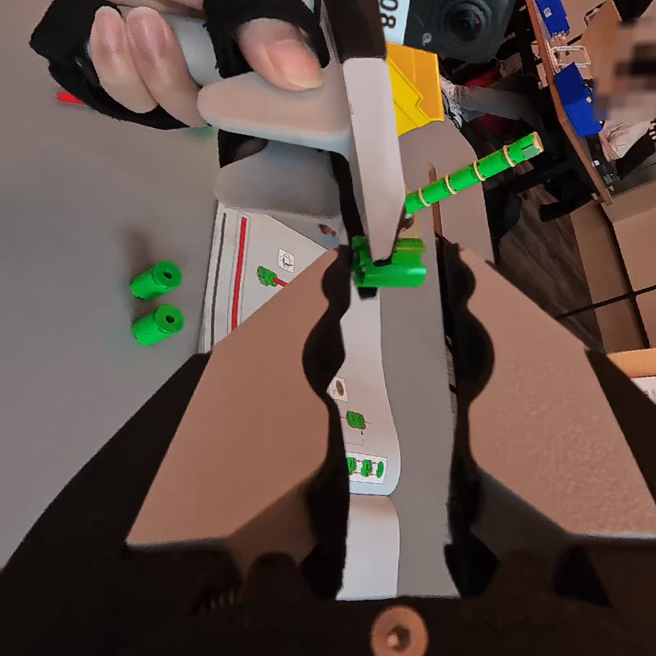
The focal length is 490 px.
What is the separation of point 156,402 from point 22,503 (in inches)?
6.95

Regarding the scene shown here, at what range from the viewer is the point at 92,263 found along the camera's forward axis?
0.28 metres

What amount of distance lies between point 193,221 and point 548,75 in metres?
2.29

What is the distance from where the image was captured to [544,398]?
0.08 metres

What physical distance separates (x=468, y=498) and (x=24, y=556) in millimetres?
58

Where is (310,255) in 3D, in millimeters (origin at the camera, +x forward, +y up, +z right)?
(409, 62, -10)

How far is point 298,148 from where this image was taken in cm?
19.5

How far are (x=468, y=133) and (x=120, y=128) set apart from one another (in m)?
3.24

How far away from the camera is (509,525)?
68mm

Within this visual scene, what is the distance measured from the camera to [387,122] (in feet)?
0.48

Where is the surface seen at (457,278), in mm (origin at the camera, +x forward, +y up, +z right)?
(116, 13, 32)

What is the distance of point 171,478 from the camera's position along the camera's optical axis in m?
0.08

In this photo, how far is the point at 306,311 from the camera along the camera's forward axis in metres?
0.11

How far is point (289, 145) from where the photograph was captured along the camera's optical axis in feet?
0.64

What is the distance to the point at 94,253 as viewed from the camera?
280 mm

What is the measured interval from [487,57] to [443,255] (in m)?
0.38

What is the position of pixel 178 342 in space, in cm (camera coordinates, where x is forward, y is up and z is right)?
(30.1, -0.6, -8.1)
